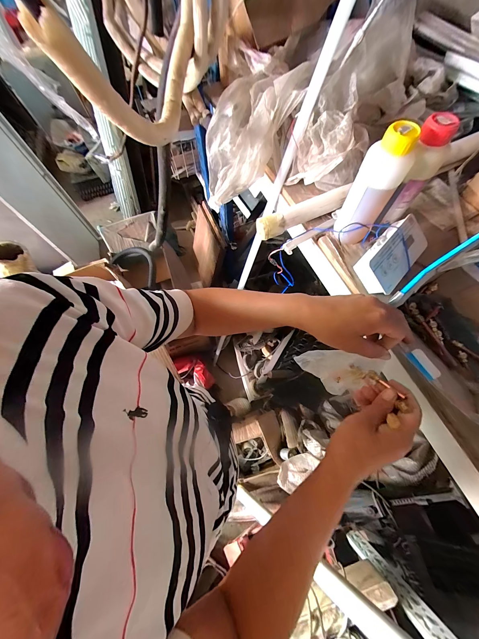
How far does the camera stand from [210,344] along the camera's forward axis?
1.317m

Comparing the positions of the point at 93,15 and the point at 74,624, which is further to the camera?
the point at 93,15

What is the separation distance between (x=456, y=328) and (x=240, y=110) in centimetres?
59.7

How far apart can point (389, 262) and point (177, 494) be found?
45.8 centimetres

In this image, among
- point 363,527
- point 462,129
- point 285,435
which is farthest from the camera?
point 285,435

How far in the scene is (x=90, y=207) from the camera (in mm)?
2032

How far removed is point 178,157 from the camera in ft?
4.032

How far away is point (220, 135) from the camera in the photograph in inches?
20.45

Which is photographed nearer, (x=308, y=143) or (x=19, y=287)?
(x=19, y=287)

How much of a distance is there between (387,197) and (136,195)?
1.815 metres

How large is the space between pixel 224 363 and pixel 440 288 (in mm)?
1130

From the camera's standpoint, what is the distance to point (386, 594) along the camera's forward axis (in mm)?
568

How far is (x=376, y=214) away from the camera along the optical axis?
415 mm

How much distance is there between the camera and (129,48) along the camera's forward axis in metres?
0.615

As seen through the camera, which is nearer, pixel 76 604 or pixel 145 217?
pixel 76 604

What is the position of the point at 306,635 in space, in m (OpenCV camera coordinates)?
(0.158, 0.752, 0.554)

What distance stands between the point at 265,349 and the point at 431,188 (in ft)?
2.939

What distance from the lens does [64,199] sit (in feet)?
4.699

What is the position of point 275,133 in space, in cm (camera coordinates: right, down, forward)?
(7.5, -38.5, 48.3)

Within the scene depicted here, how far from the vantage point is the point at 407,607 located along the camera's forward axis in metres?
0.571

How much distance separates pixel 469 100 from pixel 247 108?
0.459m

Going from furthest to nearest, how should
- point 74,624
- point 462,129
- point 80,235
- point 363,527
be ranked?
point 80,235
point 363,527
point 462,129
point 74,624

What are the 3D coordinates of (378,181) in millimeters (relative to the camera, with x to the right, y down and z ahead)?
(211, -210, 354)
